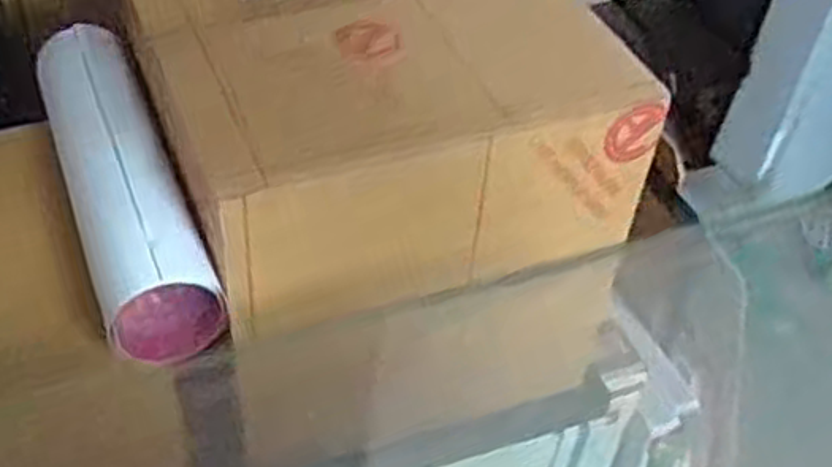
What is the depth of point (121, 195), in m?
0.69
